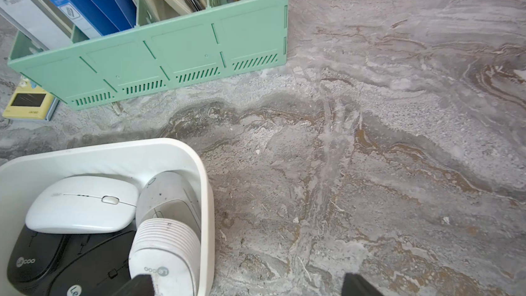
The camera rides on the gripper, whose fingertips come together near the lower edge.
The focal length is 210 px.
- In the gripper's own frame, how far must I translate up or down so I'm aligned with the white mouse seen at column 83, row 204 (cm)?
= down: 4.6
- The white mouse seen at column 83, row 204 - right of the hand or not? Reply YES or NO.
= NO
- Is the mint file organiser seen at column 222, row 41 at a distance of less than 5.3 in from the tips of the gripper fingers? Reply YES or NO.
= NO
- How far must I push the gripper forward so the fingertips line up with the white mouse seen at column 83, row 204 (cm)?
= 11.9
